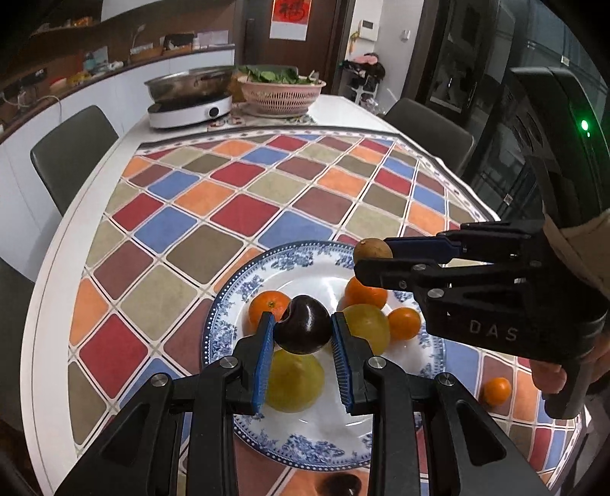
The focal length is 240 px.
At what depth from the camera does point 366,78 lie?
4.792ft

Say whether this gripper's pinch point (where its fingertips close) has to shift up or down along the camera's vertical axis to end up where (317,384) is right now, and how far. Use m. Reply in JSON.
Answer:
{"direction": "down", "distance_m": 0.050}

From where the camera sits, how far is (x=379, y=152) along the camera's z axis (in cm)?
47.5

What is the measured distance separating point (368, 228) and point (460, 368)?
0.680 feet

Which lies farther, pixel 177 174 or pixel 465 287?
pixel 177 174

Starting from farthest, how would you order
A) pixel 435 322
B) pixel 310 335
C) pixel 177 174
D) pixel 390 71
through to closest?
1. pixel 390 71
2. pixel 177 174
3. pixel 310 335
4. pixel 435 322

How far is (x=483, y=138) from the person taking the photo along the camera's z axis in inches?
36.82

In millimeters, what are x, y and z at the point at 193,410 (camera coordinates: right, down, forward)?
(-31, 43, 52)

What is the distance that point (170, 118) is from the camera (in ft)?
1.420

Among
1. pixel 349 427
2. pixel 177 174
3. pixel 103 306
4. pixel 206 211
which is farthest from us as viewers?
pixel 177 174

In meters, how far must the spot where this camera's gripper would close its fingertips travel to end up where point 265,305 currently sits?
0.054

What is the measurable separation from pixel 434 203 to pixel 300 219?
259mm

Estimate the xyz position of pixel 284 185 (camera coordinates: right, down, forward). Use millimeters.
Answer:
(-27, -110, 338)

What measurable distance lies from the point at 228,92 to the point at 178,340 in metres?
0.640

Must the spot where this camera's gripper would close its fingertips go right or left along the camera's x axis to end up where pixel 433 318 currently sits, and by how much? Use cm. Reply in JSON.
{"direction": "right", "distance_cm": 5.0}

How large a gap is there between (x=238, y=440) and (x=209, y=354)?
2.90 inches

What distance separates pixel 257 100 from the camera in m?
0.496

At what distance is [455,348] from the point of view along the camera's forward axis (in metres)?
0.199

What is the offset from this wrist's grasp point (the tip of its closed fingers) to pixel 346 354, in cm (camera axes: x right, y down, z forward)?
(1.7, 0.2, -4.7)

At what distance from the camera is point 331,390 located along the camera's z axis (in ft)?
0.544

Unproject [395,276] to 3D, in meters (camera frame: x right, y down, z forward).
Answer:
(0.049, 0.009, 0.118)

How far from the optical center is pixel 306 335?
0.332 ft

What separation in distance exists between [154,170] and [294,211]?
28.0 centimetres

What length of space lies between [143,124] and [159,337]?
0.709m

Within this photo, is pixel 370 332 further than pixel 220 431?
Yes

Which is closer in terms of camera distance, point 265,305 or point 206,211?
point 265,305

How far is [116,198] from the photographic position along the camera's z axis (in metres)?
0.288
